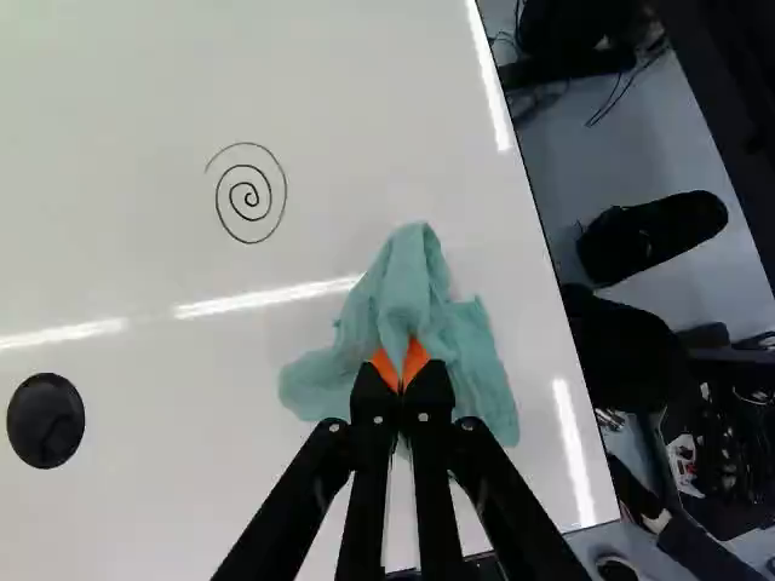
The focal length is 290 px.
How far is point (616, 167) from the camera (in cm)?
109.2
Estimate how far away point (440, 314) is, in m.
0.21
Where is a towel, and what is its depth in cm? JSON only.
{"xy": [400, 301], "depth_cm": 19.4}
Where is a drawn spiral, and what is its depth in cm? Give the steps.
Pixel: (246, 172)
Endpoints: (215, 201), (285, 182)
Apparent size = √((285 − 215)² + (201 − 182)²) = 73 px
Physical size ≈ 7.0 cm
Distance from the camera = focal length × physical size ÷ apparent size = 290 × 7.0 ÷ 73 = 27.8 cm
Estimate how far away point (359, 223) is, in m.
0.28
